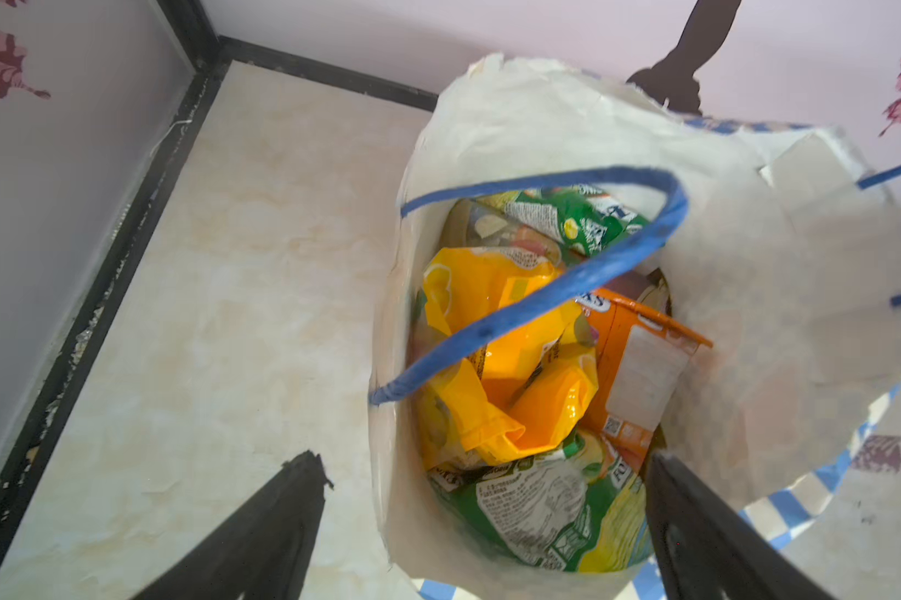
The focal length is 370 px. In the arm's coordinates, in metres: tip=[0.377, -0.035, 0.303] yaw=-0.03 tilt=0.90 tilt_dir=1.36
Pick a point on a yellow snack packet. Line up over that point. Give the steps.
Yellow snack packet: pixel (501, 394)
Going straight down, the gripper lands at: (413, 447)
Gap right in the image ≈ 0.035 m
Gap up in the image ≈ 0.028 m
Image right, in the arm's axes = (cos(yaw), sin(yaw)) = (cos(-0.03), sin(-0.03)) = (1.000, -0.030)
Image up, in the arm's axes = (-sin(yaw), cos(yaw)) = (0.030, 1.000)
Move = gap right × image right + gap up × image up = 0.035 × (1.000, -0.030) + 0.028 × (0.030, 1.000) = (0.036, 0.027) m
Target = tip + move = (0.377, -0.035) + (0.036, 0.027) = (0.413, -0.008) m
Distance to move = √(0.036² + 0.027²) = 0.045 m
Lined up before the move (within 0.02 m)? 0.045 ≥ 0.02, so no
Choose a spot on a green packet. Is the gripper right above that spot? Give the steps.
Green packet: pixel (556, 506)
Going straight down, the gripper lands at: (413, 447)
Gap right in the image ≈ 0.073 m
Gap up in the image ≈ -0.026 m
Image right, in the arm's axes = (cos(yaw), sin(yaw)) = (cos(-0.03), sin(-0.03)) = (1.000, -0.030)
Image up, in the arm's axes = (-sin(yaw), cos(yaw)) = (0.030, 1.000)
Move = gap right × image right + gap up × image up = 0.073 × (1.000, -0.030) + (-0.026) × (0.030, 1.000) = (0.072, -0.028) m
Target = tip + move = (0.377, -0.035) + (0.072, -0.028) = (0.449, -0.063) m
Distance to move = √(0.072² + (-0.028)²) = 0.077 m
Lined up (within 0.02 m)? 0.077 ≥ 0.02, so no
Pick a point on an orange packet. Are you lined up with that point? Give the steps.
Orange packet: pixel (647, 346)
Going straight down, the gripper lands at: (413, 447)
Gap right in the image ≈ 0.160 m
Gap up in the image ≈ 0.066 m
Image right, in the arm's axes = (cos(yaw), sin(yaw)) = (cos(-0.03), sin(-0.03)) = (1.000, -0.030)
Image up, in the arm's axes = (-sin(yaw), cos(yaw)) = (0.030, 1.000)
Move = gap right × image right + gap up × image up = 0.160 × (1.000, -0.030) + 0.066 × (0.030, 1.000) = (0.162, 0.061) m
Target = tip + move = (0.377, -0.035) + (0.162, 0.061) = (0.539, 0.026) m
Distance to move = √(0.162² + 0.061²) = 0.173 m
Lined up (within 0.02 m)? 0.173 ≥ 0.02, so no
